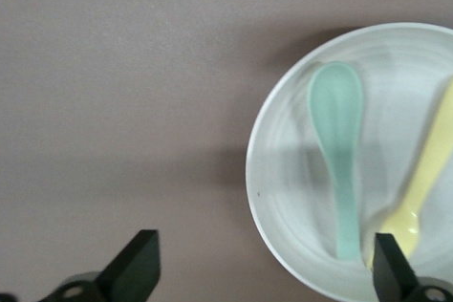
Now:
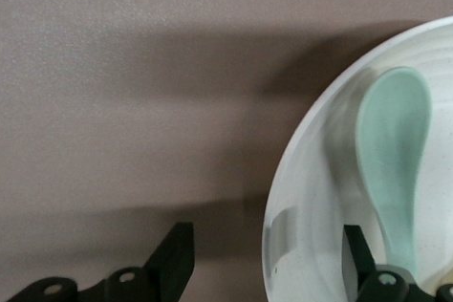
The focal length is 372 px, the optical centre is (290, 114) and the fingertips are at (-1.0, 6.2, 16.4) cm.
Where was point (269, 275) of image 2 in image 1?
[250, 195]
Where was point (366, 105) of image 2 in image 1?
[312, 88]
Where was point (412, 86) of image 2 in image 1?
[348, 75]
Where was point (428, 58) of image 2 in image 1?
[366, 53]
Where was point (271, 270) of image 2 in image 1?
[254, 194]
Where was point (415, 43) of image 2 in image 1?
[351, 43]
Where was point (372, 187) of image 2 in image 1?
[323, 147]
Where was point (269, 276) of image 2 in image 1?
[250, 196]
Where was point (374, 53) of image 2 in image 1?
[315, 52]
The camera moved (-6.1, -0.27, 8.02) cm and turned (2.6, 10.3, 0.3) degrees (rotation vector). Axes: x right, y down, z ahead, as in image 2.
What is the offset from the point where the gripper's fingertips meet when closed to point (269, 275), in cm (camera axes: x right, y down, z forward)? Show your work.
Match in image 1: (250, 195)
Lens distortion: small
Corrected for the turn = (250, 195) rotated by (-2.6, -10.3, -0.3) degrees = (180, 217)
Disparity in x = 180 − 269 = -89 px
Pixels from centre = 180 − 290 = -110 px
Depth = (focal length × move right − pixels from centre × move ahead) / disparity = (372 × (-6.1) − (-110) × 8.02) / (-89) = (-2269.2 − (-882.2)) / (-89) = -1387 / (-89) = 15.6 cm
Right of the camera = (x − centre x) × depth / focal length = (269 − 290) × 15.6 / 372 = -0.9 cm
Down from the camera = (y − centre y) × depth / focal length = (275 − 114) × 15.6 / 372 = 6.8 cm
Offset = (right, down, depth) − fingertips = (-0.9, 6.8, 15.6) − (-1.0, 6.2, 16.4) = (0.1, 0.6, -0.8) cm
Would closing now pinch that exact spot? yes
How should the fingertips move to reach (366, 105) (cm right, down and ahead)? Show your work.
Match in image 1: (312, 88)
Lens distortion: small
Corrected for the turn = (312, 88) rotated by (-2.6, -10.3, -0.3) degrees = (245, 105)
Disparity in x = 245 − 366 = -121 px
Pixels from centre = 245 − 290 = -45 px
Depth = (focal length × move right − pixels from centre × move ahead) / disparity = (372 × (-6.1) − (-45) × 8.02) / (-121) = (-2269.2 − (-360.9)) / (-121) = -1908.3 / (-121) = 15.8 cm
Right of the camera = (x − centre x) × depth / focal length = (366 − 290) × 15.8 / 372 = 3.2 cm
Down from the camera = (y − centre y) × depth / focal length = (105 − 114) × 15.8 / 372 = -0.4 cm
Offset = (right, down, depth) − fingertips = (3.2, -0.4, 15.8) − (-1.0, 6.2, 16.4) = (4.2, -6.6, -0.6) cm
Would closing now pinch that exact spot? no
